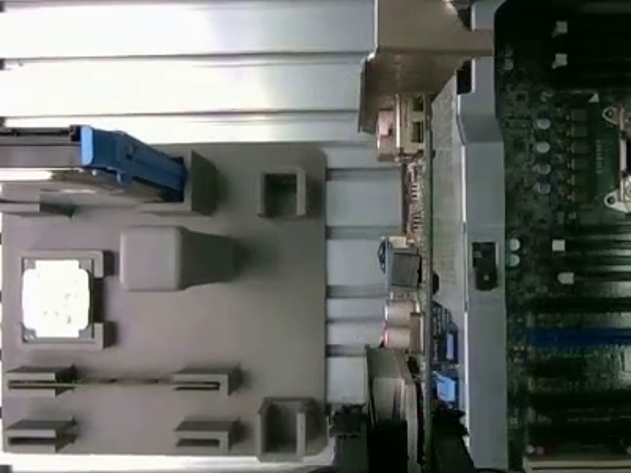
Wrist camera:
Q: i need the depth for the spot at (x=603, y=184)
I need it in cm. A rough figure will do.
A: 38 cm
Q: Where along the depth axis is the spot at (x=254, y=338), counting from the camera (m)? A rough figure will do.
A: 0.42 m
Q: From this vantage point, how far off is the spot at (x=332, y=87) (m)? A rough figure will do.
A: 0.42 m
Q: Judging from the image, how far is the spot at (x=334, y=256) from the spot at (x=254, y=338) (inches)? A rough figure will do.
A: 3 in
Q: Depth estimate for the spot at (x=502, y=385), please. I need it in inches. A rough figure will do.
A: 10 in
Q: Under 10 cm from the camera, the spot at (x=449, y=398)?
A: no
